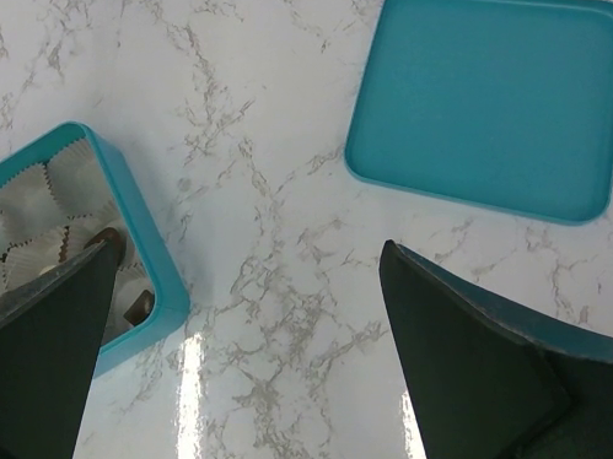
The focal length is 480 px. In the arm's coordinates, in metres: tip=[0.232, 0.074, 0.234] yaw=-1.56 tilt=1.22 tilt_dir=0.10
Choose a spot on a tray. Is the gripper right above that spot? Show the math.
Tray: pixel (489, 107)
Spot straight below the gripper: (320, 316)
Error right in the image ~ 0.141 m
Error up in the image ~ 0.154 m
Image right, in the arm's axes = (cos(yaw), sin(yaw)) = (cos(-1.56), sin(-1.56)) = (0.011, -1.000)
Image up, in the arm's axes = (-sin(yaw), cos(yaw)) = (1.000, 0.011)
Move = error right * image right + error up * image up = 0.141 * (0.011, -1.000) + 0.154 * (1.000, 0.011) = (0.156, -0.139) m
New position = tip + move = (0.232, 0.074) + (0.156, -0.139) = (0.388, -0.065) m
Distance to move = sqrt(0.156**2 + (-0.139)**2) = 0.209 m
Lined up (within 0.02 m)? 0.209 >= 0.02, so no
